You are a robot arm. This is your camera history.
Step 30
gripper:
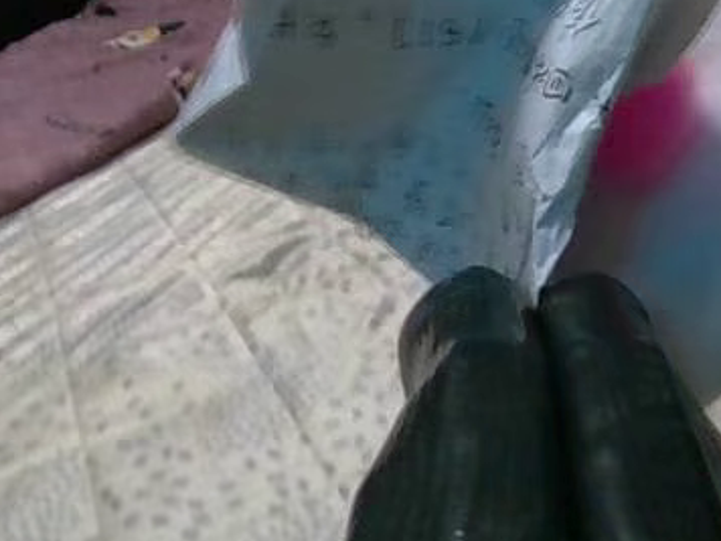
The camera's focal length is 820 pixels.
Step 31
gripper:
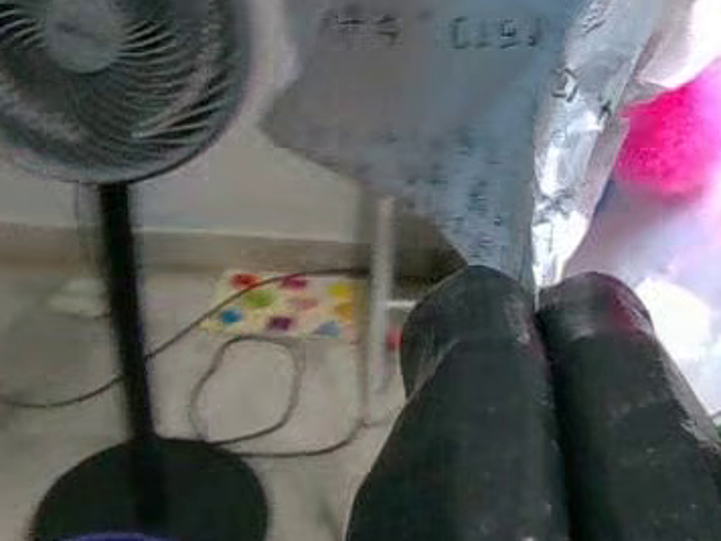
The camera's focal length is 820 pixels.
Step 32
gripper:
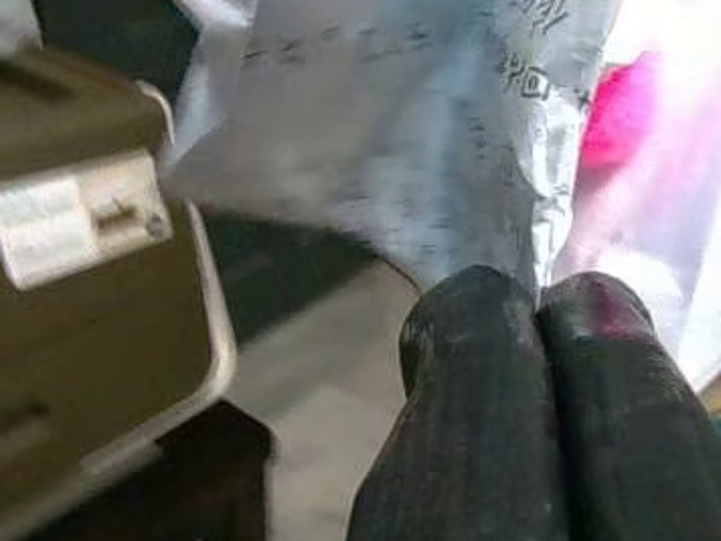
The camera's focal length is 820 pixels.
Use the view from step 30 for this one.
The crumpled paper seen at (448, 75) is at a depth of thirteen centimetres.
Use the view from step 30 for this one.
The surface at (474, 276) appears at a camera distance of nine centimetres.
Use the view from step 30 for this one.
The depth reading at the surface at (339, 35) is thirteen centimetres.
